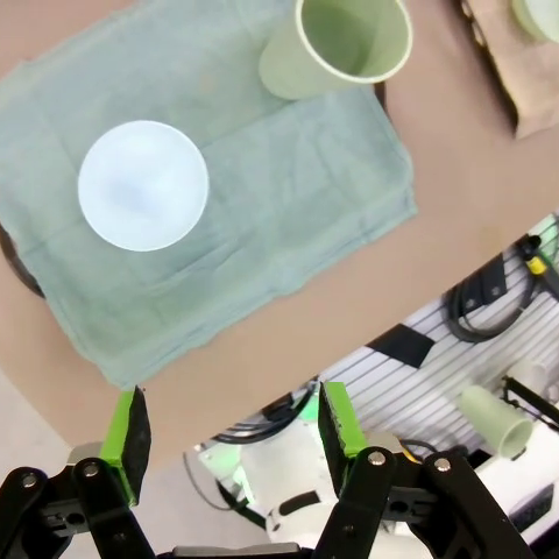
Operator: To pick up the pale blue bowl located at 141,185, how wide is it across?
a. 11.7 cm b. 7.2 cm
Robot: a
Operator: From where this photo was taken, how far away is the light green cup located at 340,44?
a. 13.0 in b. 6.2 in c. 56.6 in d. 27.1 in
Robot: a
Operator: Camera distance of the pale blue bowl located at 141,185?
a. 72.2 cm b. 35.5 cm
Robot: b
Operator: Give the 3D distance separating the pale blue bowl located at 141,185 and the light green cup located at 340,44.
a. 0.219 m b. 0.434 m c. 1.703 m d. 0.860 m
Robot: a
